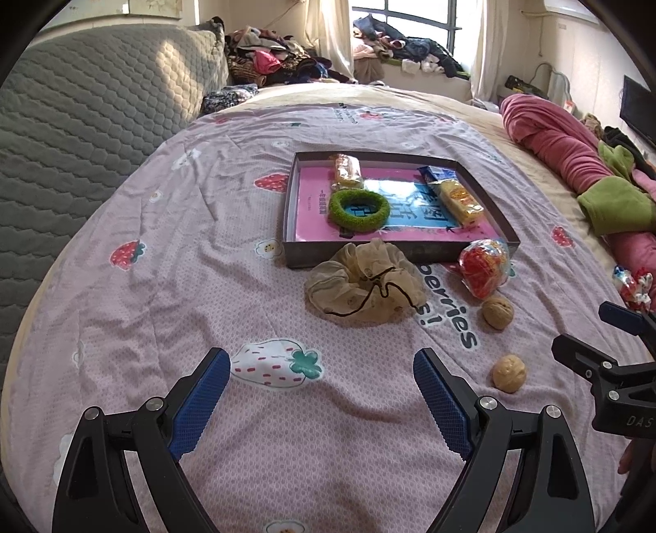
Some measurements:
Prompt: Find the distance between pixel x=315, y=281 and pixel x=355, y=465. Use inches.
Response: It's about 6 in.

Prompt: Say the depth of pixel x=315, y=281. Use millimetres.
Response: About 233 mm from the camera.

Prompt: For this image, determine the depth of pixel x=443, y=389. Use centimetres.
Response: I'd estimate 8 cm.

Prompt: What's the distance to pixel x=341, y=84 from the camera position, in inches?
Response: 47 in from the camera.

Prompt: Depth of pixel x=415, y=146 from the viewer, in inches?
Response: Close to 19 in.

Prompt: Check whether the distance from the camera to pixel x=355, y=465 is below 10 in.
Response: yes

